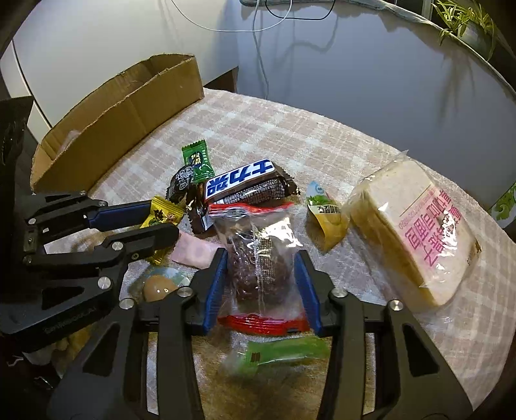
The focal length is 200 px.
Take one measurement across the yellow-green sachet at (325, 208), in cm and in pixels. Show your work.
Real size ≈ 4.5 cm
Edge pixels: (316, 181), (337, 244)
Size in the image = sqrt((337 - 316)^2 + (244 - 181)^2) = 66 px
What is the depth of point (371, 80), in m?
0.43
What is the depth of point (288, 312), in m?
0.10
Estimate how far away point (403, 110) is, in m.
0.43
